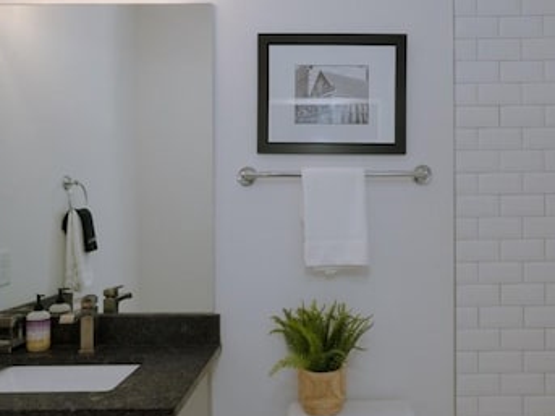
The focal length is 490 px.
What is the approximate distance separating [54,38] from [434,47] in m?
1.27

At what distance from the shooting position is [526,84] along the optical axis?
158 centimetres

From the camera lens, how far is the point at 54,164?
68.0 inches

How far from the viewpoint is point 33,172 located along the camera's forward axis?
1.73 m

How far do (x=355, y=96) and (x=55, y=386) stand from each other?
1.27 metres

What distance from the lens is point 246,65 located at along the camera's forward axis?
167 centimetres

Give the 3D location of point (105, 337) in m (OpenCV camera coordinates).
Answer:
(-0.56, 0.43, 1.68)

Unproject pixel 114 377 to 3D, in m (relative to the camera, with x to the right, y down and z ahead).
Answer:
(-0.47, 0.50, 1.48)

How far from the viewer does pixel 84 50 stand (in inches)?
67.2

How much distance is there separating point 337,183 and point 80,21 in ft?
3.32

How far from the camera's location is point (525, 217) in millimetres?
1576

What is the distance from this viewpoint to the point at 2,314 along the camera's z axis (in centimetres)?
167

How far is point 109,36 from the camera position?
170 cm

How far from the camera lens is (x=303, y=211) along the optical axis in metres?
1.59

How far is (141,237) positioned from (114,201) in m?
0.15

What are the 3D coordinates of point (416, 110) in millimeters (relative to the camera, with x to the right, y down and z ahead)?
(474, -328, 1620)

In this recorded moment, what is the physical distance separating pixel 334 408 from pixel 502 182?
917 mm

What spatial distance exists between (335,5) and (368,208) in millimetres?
688
